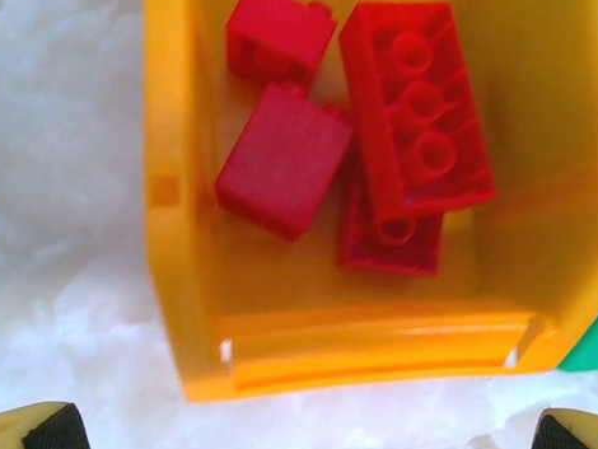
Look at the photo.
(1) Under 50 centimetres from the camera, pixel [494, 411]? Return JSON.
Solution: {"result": true}
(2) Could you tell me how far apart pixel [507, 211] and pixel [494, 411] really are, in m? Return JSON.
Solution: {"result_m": 0.079}
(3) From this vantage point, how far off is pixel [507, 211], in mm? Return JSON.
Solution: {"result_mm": 171}
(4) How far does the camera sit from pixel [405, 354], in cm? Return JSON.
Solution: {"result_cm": 15.0}
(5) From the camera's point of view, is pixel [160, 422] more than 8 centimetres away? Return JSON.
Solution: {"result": true}
